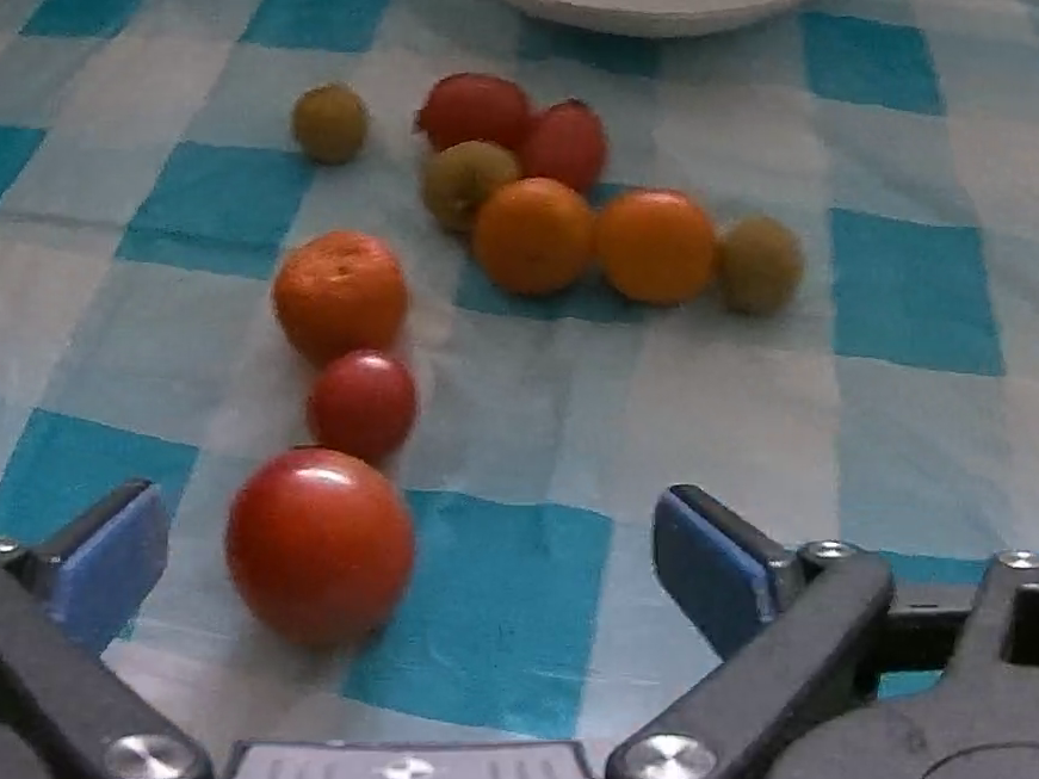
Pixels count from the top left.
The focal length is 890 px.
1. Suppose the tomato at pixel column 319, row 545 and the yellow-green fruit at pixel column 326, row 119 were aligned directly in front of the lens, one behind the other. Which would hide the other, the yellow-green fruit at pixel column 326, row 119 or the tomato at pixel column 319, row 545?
the tomato
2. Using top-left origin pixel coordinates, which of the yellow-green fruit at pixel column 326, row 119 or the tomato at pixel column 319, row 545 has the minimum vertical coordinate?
the yellow-green fruit
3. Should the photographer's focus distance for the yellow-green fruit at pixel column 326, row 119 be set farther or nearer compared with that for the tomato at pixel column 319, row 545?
farther
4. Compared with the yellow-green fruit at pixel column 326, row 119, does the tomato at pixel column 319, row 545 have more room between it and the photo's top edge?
yes
